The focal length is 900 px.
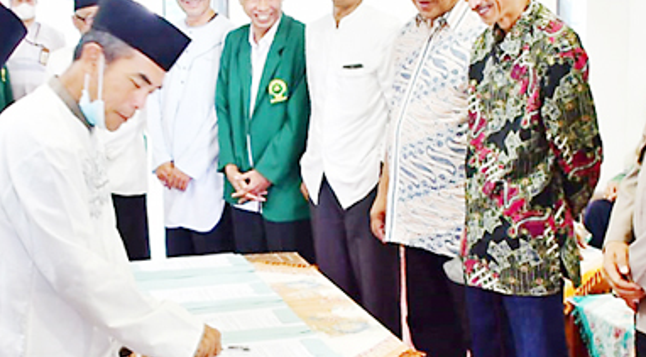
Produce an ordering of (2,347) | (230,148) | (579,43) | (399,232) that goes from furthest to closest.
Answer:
(230,148)
(399,232)
(579,43)
(2,347)

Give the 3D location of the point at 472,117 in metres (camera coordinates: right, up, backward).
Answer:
(0.41, 0.17, -2.51)

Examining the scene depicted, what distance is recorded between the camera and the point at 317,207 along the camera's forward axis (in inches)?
131

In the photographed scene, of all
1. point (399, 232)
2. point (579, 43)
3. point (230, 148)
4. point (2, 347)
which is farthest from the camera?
point (230, 148)

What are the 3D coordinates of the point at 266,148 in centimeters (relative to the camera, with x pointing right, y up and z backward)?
(-22, 12, -350)

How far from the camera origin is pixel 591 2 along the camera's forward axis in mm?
5820

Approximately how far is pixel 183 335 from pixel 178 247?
2026 millimetres

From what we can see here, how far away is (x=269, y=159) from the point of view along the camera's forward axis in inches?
136

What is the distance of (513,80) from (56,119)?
1.18 meters

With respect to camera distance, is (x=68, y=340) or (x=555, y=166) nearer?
(x=68, y=340)

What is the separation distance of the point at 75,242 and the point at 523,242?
1180 millimetres

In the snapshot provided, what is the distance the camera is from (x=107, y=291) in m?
1.76

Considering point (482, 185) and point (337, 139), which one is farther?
point (337, 139)

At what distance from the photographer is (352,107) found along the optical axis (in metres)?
3.20

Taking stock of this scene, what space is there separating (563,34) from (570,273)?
614mm

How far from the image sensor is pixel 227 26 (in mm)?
3872

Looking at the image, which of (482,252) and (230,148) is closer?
(482,252)

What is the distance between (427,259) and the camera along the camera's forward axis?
2.94 meters

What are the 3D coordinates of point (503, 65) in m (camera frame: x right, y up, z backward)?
(0.47, 0.30, -2.39)

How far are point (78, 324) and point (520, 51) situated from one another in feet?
4.24

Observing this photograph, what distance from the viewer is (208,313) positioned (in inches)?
86.4

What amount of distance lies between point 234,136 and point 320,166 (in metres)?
0.48

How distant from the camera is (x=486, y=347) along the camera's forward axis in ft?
8.60
